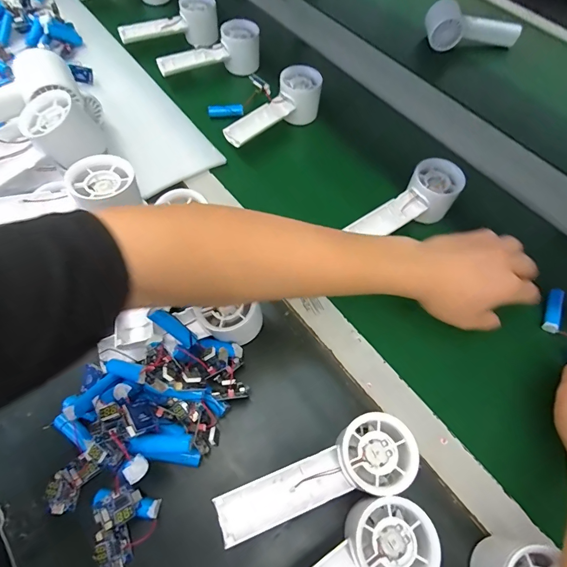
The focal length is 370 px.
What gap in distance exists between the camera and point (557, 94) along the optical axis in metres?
0.671

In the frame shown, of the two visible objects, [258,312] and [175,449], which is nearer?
[175,449]

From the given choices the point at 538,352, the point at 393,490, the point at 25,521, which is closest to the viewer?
the point at 393,490

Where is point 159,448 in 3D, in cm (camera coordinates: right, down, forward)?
(-9.8, 13.0, 29.1)

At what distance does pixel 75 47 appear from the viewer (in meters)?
0.587

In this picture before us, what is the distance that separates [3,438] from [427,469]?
0.375 meters

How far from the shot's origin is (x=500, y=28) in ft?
2.059

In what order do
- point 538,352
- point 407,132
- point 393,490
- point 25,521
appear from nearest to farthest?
point 393,490, point 25,521, point 538,352, point 407,132

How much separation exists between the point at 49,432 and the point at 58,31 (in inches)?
23.42

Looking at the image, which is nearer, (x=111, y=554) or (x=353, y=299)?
(x=111, y=554)

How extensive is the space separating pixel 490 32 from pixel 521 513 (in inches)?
28.41

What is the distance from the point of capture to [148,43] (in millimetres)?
596

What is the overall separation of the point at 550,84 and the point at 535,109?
4.4 cm

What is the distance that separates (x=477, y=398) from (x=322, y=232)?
29.3 centimetres

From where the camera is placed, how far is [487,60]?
0.680 m

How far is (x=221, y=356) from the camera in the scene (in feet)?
1.060

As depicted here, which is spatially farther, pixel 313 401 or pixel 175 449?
pixel 313 401

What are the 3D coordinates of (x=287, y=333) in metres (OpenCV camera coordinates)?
(0.004, 0.051, 0.372)

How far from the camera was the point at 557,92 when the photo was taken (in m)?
0.670

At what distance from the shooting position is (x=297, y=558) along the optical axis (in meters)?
0.297

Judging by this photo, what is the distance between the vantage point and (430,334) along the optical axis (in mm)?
441

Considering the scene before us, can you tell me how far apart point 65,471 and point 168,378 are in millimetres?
117

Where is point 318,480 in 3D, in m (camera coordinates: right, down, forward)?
(0.028, 0.157, 0.293)
